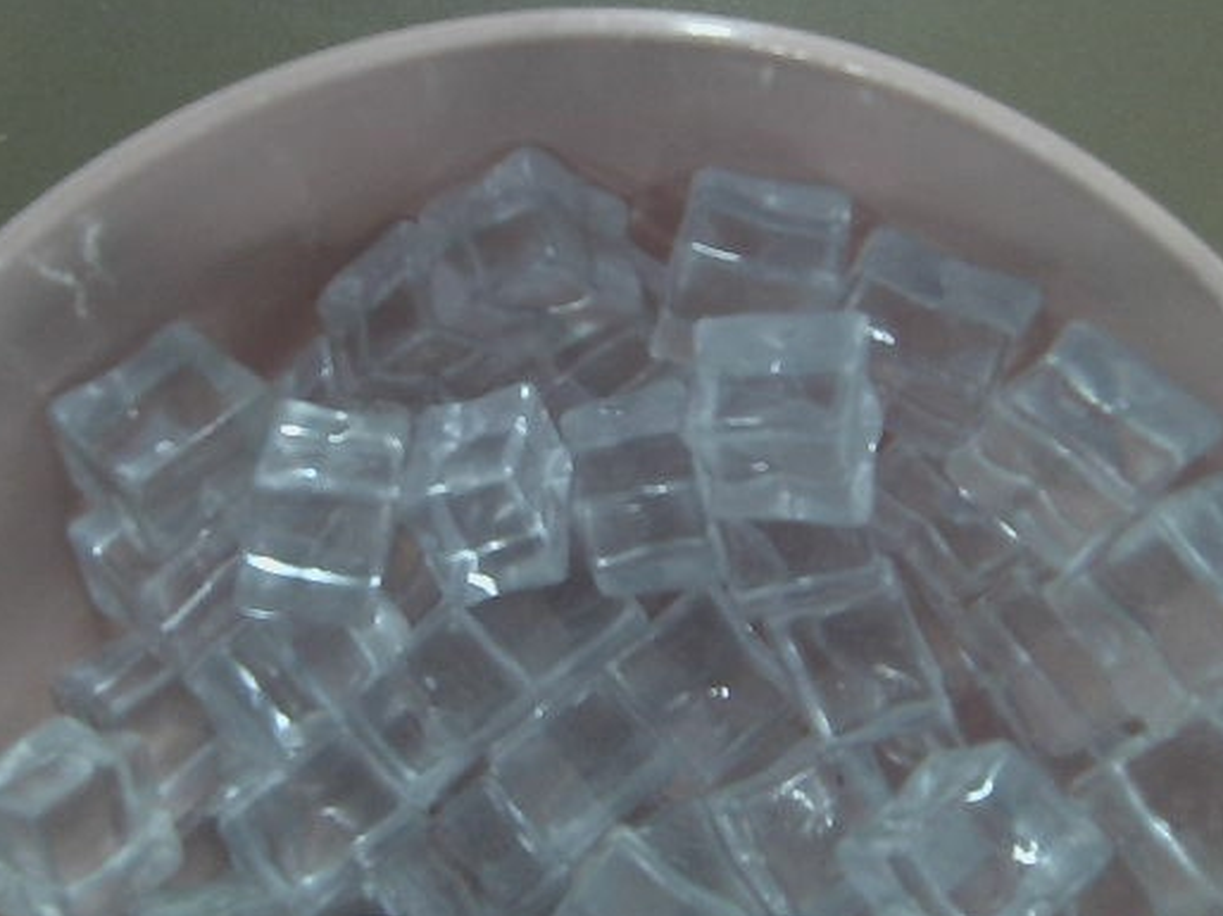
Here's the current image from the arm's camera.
Question: Width of the ice at [781, 429] greater than 1 centimetre? Return a boolean.
Answer: true

Question: Could you estimate how far the ice at [781, 429] is from the camera? Round it. Say it as you would aloud.
Answer: fifteen centimetres

